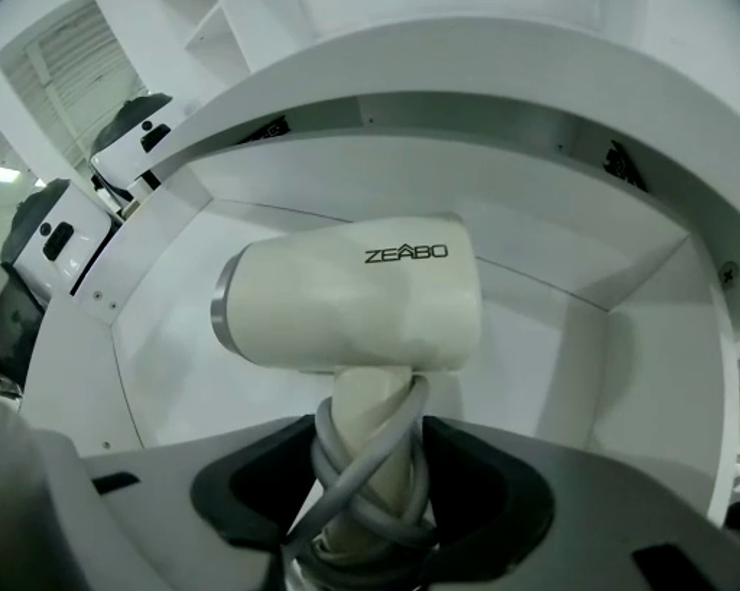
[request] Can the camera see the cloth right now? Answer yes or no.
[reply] no
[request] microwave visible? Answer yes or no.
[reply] no
